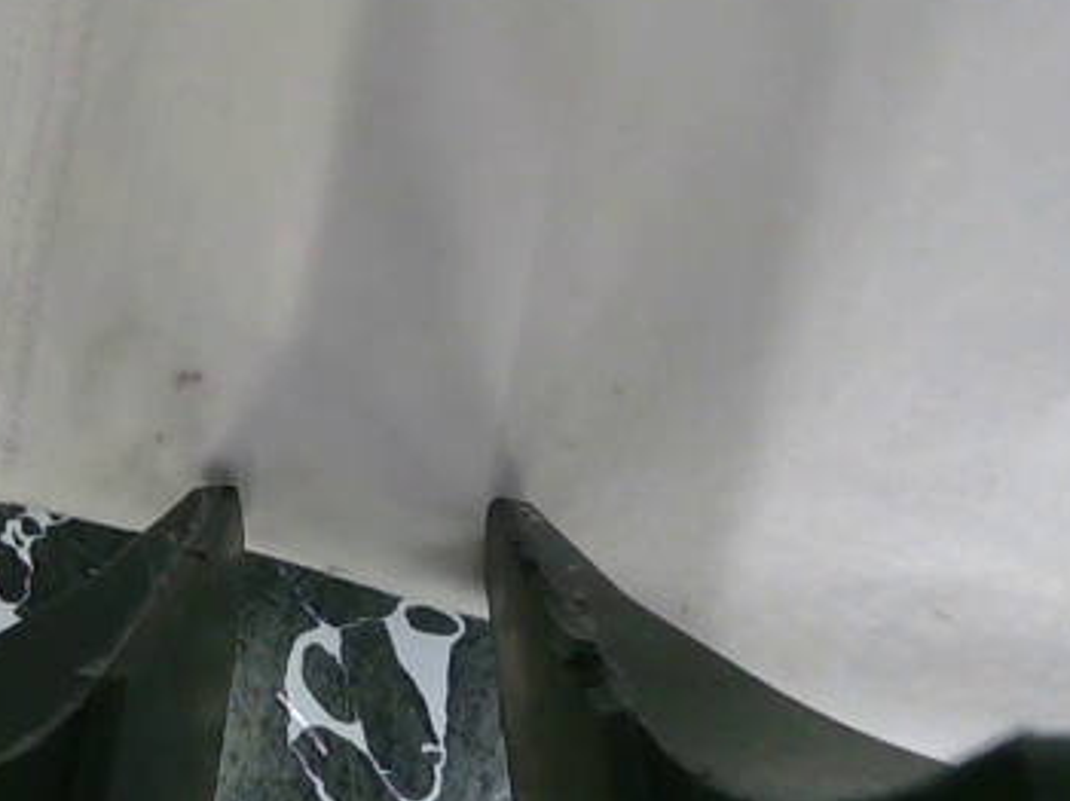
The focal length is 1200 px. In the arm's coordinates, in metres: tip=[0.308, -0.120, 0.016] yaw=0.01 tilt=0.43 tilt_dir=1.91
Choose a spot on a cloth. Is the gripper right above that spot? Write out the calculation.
Cloth: pixel (729, 102)
Where the gripper would land: (369, 509)
Error right in the image ≈ 0.037 m
Error up in the image ≈ 0.055 m
Image right, in the arm's axes = (cos(yaw), sin(yaw)) = (cos(0.01), sin(0.01)) = (1.000, 0.010)
Image up, in the arm's axes = (-sin(yaw), cos(yaw)) = (-0.010, 1.000)
Move = error right × image right + error up × image up = 0.037 × (1.000, 0.010) + 0.055 × (-0.010, 1.000) = (0.036, 0.055) m
New position = tip + move = (0.308, -0.120) + (0.036, 0.055) = (0.344, -0.065) m
Length of the move = √(0.036² + 0.055²) = 0.066 m
Lined up (within 0.02 m)? 0.066 ≥ 0.02, so no
